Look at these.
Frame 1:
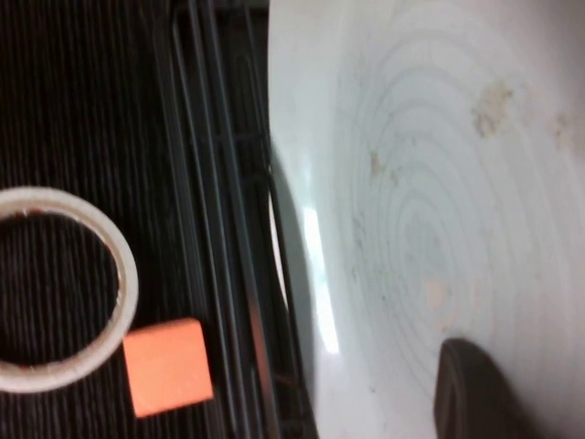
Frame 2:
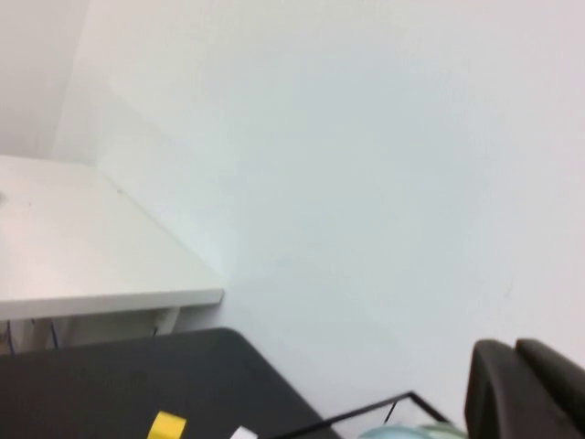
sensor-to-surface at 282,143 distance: 944 mm
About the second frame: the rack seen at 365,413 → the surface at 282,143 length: 452 mm
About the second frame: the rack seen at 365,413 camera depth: 804 mm
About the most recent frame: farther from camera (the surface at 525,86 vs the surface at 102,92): the surface at 102,92
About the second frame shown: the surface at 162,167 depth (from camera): 1183 mm
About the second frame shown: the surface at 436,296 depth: 757 mm
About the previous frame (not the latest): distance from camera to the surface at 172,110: 298 mm
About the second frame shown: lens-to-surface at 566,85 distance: 641 mm
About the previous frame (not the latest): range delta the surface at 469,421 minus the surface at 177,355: -179 mm
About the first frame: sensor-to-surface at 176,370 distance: 263 mm
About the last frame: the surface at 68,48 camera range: 1388 mm
